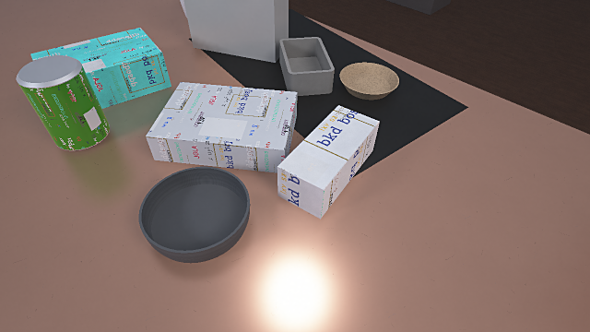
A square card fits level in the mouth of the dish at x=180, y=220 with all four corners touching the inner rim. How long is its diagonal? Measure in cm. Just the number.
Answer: 11.6
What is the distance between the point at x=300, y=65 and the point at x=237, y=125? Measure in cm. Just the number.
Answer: 24.8
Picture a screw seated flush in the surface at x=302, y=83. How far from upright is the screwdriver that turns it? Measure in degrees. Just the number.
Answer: 90
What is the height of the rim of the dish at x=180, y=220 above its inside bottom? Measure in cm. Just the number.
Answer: 2.5
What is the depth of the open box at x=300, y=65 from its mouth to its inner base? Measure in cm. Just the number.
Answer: 3.7
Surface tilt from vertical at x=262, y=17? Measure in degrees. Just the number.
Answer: 0
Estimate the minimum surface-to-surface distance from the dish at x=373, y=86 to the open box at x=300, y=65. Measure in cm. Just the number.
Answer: 1.3
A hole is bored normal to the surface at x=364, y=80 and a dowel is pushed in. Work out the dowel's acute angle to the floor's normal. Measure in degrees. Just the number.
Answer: 0
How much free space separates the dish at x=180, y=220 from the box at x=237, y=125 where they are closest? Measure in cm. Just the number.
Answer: 2.7
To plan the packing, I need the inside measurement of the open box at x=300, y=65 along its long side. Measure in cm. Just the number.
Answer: 11.2
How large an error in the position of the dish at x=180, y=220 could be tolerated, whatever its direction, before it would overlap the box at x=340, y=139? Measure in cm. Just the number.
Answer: 3.8
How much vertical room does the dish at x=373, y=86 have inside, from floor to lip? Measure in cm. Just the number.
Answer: 1.5
